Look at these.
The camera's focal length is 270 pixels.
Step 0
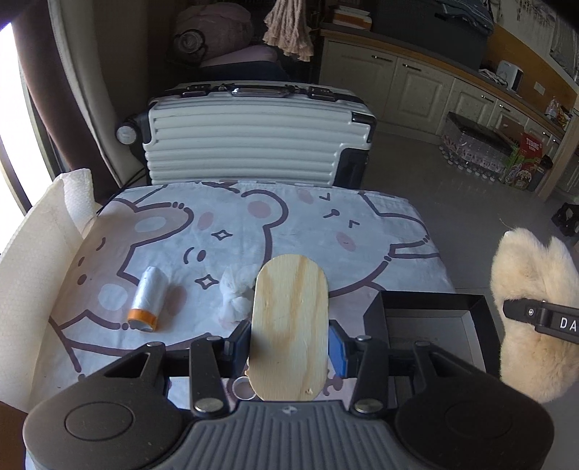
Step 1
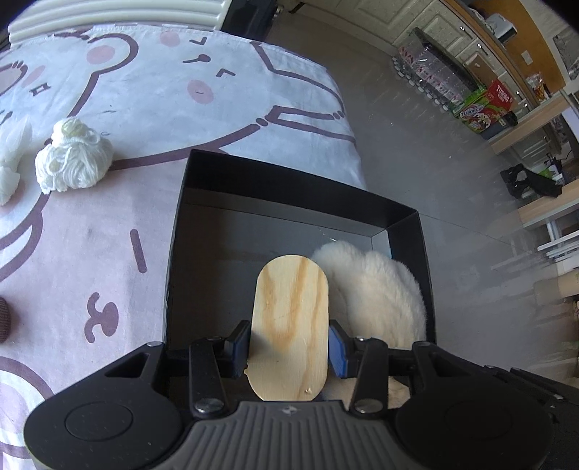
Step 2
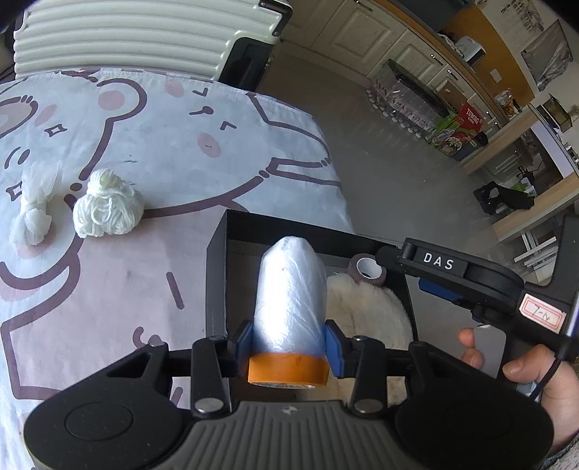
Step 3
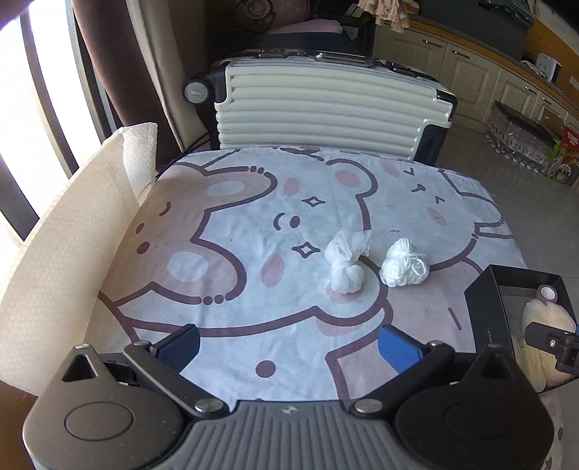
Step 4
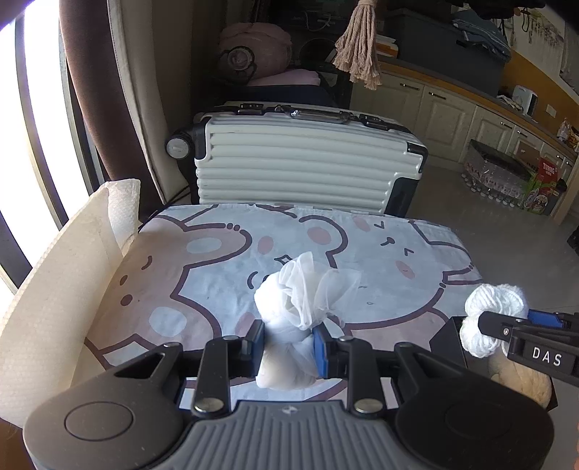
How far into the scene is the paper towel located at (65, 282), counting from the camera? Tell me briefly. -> The depth is 27.9 cm.
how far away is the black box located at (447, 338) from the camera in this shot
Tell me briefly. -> 31.8 cm or so.
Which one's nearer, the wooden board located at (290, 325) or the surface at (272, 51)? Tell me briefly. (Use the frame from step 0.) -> That's the wooden board located at (290, 325).
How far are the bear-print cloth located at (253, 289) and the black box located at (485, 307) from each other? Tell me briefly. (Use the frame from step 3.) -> 30.2 cm or so.
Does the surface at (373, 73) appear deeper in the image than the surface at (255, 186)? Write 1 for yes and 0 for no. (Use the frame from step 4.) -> 0
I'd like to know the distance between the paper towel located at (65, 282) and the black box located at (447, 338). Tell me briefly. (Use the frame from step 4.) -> Approximately 53.5 cm.
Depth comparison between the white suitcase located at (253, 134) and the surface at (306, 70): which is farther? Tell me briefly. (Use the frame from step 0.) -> The surface at (306, 70) is further.
